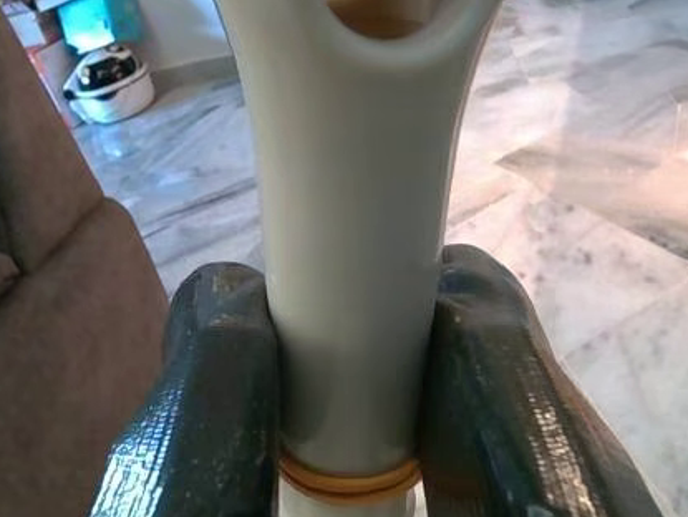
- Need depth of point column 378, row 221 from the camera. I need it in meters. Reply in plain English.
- It's about 0.069 metres away.
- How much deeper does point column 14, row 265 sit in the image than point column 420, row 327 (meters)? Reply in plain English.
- Roughly 0.789 metres farther from the camera.
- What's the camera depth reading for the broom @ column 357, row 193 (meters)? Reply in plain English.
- Its depth is about 0.067 metres.
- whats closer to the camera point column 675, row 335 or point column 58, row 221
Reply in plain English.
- Going with point column 58, row 221.
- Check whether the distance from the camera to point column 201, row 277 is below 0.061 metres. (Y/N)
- N.
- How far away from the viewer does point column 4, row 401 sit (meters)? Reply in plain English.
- 0.828 metres.
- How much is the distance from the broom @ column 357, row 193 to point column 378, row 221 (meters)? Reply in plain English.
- roughly 0.004 metres
